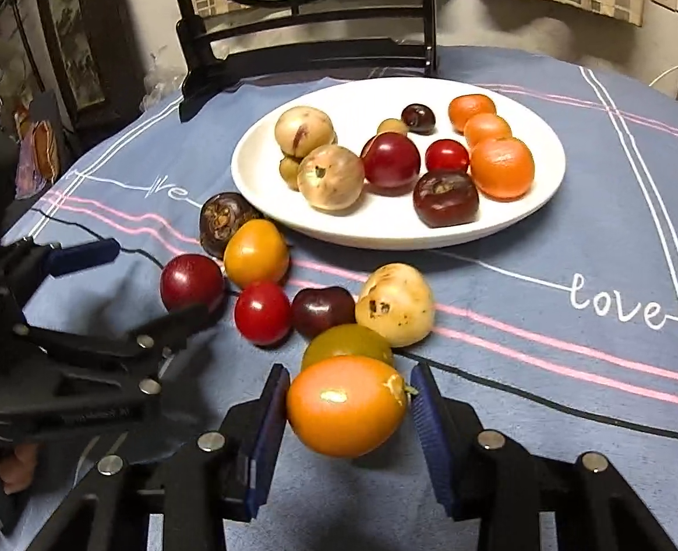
Can you measure pixel [570, 453] to the table at [618, 427] (inches)?

Around 1.2 inches

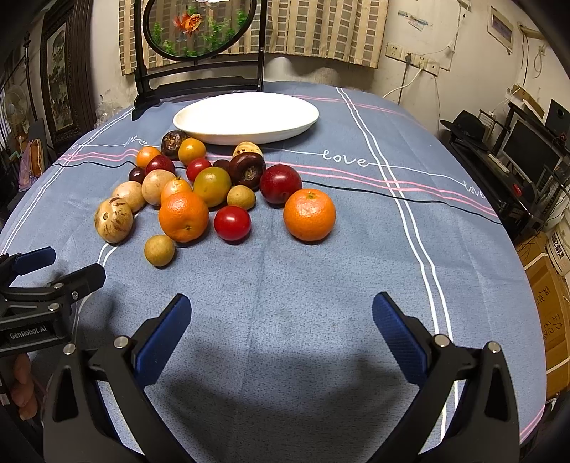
Can you measure the white plate at [246, 116] to pixel [154, 251] (inches)?

Around 12.9 inches

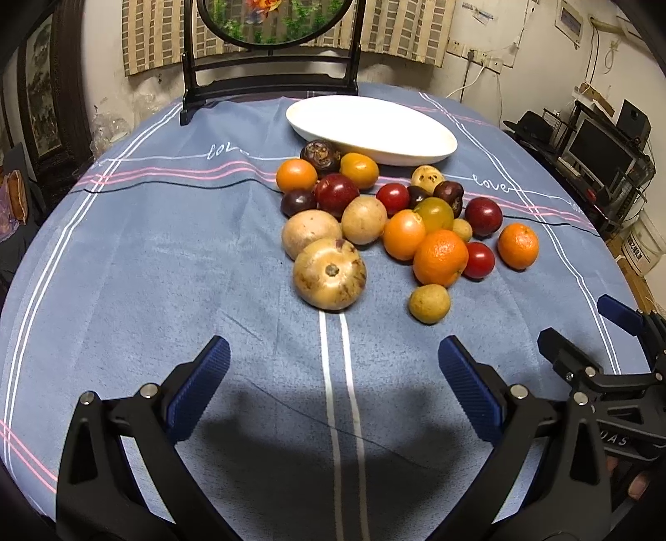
Can you measure the big tan fruit at [329, 274] to pixel [313, 147] (inches)?

Around 6.5 inches

